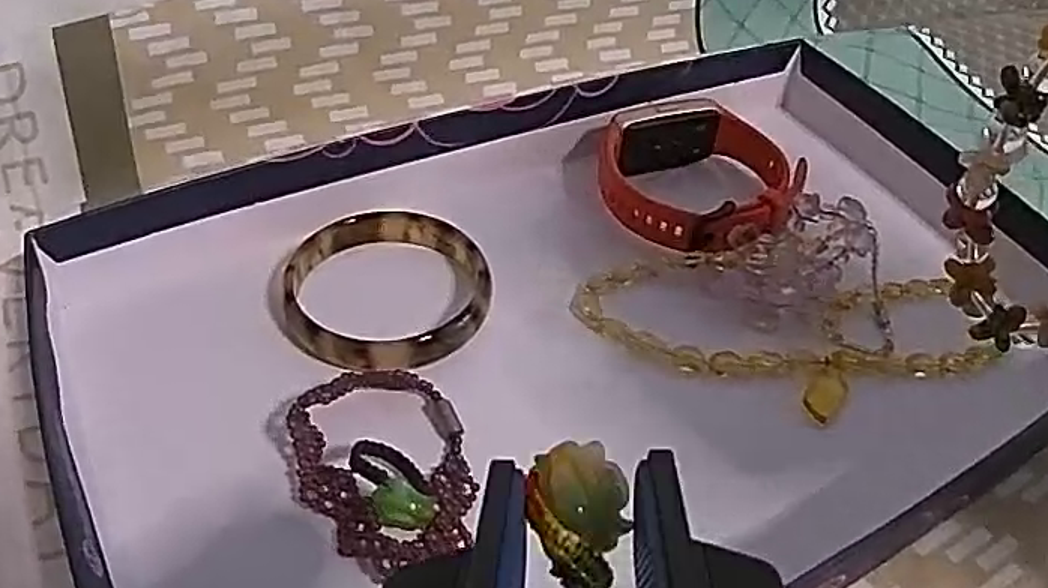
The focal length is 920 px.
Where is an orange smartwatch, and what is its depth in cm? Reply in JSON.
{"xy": [664, 140], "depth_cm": 32.5}
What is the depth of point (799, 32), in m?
0.483
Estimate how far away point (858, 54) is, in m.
0.411
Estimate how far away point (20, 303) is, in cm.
25.2
